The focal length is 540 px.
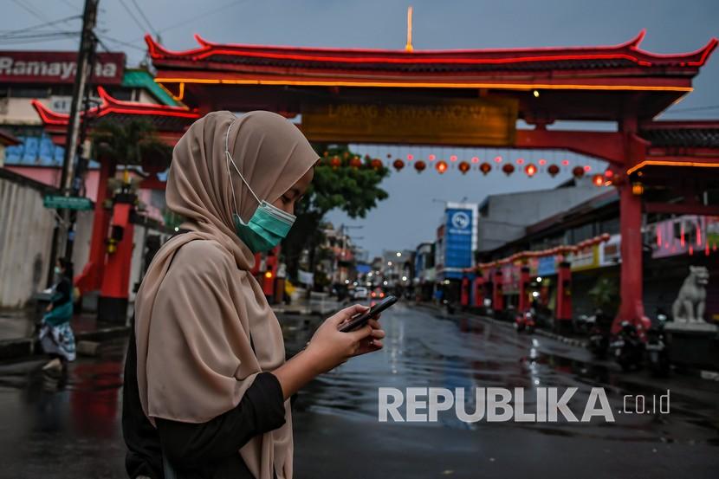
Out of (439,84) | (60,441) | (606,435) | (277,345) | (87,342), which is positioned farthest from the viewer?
(439,84)

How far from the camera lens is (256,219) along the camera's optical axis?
1312 mm

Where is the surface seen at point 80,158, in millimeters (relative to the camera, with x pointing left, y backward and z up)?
(7462, -14461, 2152)

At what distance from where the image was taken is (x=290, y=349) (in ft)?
37.5

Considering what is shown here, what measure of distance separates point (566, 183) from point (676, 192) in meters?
33.4

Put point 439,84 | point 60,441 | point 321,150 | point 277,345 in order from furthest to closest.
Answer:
point 321,150 → point 439,84 → point 60,441 → point 277,345

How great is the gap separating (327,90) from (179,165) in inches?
588

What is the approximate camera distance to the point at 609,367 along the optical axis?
11852mm

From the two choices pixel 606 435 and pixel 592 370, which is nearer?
pixel 606 435

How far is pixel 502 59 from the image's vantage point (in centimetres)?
1518

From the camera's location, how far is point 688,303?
11.8m

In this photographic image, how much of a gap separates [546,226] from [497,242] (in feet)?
48.6

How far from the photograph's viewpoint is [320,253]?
179 ft

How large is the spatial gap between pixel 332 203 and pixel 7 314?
18176 mm

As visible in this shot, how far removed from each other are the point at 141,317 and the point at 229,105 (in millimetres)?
16499

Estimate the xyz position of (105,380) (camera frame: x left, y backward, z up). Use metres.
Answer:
(3.44, -7.33, -1.91)

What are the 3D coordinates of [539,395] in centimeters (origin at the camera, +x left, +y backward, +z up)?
(-252, -759, -219)

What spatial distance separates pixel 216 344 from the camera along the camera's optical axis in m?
1.10

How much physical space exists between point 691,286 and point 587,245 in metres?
12.0

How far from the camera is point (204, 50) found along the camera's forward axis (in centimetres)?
1555

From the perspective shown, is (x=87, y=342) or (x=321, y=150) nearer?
(x=87, y=342)

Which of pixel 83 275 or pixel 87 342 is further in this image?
pixel 83 275

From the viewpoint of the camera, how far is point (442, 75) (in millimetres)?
15031
